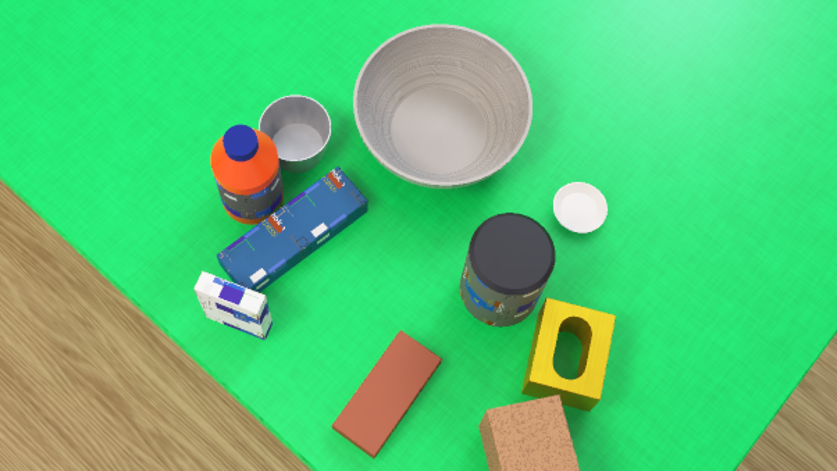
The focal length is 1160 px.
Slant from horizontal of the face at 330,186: 0 deg
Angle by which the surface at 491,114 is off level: 48 deg
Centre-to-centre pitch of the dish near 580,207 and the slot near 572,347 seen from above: 15.0 centimetres
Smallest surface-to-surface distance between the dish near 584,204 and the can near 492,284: 5.0 centimetres
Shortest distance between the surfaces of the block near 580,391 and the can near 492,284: 0.5 centimetres
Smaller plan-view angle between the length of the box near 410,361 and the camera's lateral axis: 55 deg
